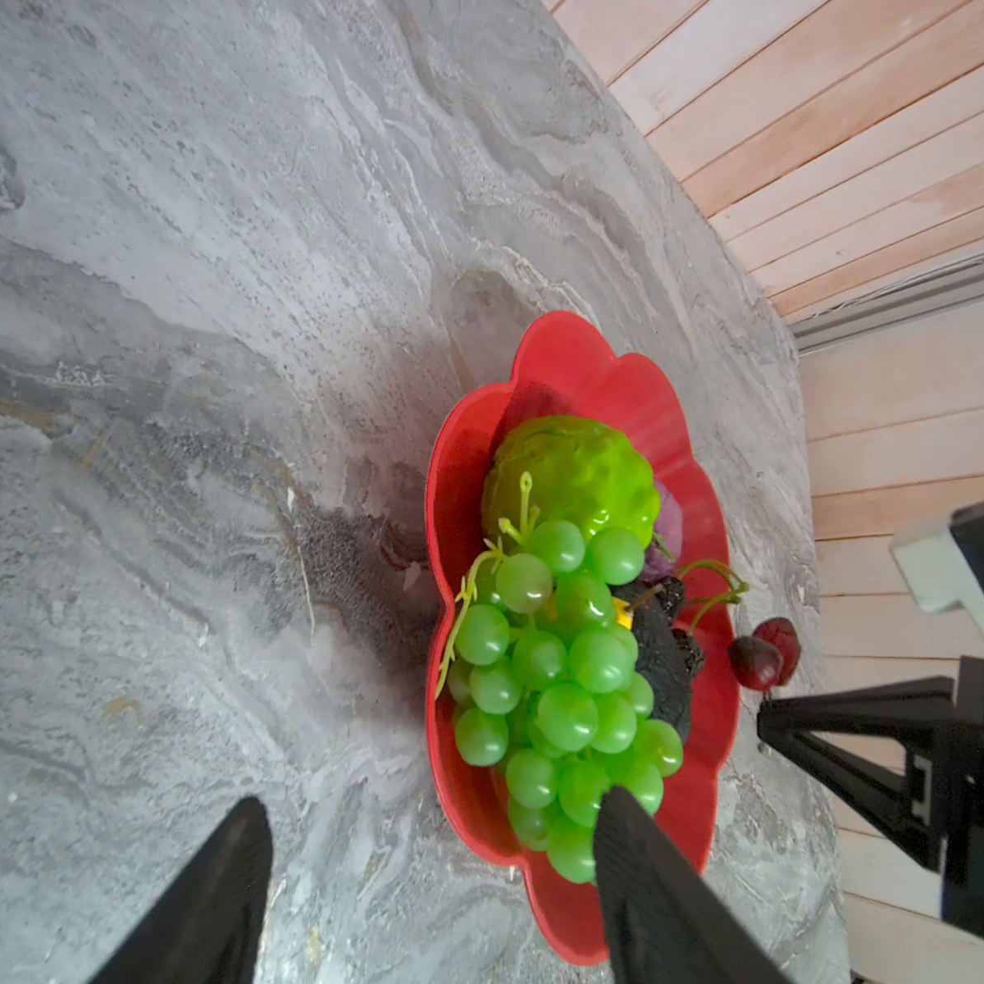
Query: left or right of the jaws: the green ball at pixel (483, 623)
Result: right
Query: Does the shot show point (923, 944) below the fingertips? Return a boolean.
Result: true
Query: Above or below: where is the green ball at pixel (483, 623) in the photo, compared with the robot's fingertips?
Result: above
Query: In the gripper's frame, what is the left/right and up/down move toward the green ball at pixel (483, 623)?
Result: right 0.7in, down 0.9in
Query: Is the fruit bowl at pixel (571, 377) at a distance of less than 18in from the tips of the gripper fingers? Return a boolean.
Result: true
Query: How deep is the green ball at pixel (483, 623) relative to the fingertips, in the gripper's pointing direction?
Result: 3.3in
